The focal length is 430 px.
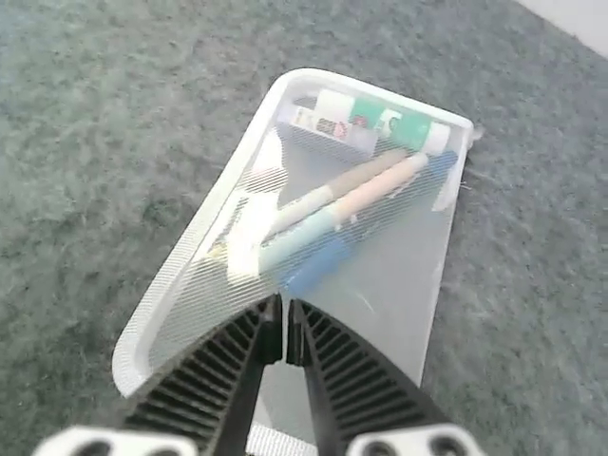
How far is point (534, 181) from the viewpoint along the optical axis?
28.0 centimetres

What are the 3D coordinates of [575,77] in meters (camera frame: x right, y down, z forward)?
(0.200, -0.115, 0.327)

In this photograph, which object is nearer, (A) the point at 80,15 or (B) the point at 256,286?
(B) the point at 256,286

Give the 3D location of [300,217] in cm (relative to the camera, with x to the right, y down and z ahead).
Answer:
(-0.7, -0.7, 24.1)

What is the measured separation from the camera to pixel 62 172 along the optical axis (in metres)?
0.231

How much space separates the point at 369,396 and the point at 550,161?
260mm

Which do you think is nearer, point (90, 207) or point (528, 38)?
point (90, 207)

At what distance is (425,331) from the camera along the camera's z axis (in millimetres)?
228

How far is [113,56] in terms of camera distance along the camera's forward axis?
0.267 m

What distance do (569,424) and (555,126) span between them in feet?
0.640

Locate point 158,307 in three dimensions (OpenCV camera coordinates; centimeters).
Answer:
(-7.1, 3.6, 19.8)

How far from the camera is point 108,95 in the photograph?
255mm

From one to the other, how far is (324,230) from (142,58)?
160 millimetres

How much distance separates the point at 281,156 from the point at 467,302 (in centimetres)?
13.5

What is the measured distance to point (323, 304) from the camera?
0.216 metres

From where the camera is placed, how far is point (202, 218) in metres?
0.232

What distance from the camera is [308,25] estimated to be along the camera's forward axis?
0.997 feet

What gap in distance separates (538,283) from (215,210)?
7.46 inches

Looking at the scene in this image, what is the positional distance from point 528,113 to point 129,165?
0.873 ft

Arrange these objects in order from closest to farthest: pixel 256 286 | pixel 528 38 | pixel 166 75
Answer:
1. pixel 256 286
2. pixel 166 75
3. pixel 528 38

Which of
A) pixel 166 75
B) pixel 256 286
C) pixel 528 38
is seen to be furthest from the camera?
pixel 528 38

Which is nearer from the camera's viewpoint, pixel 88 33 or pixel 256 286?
pixel 256 286

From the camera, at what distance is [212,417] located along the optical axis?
85mm
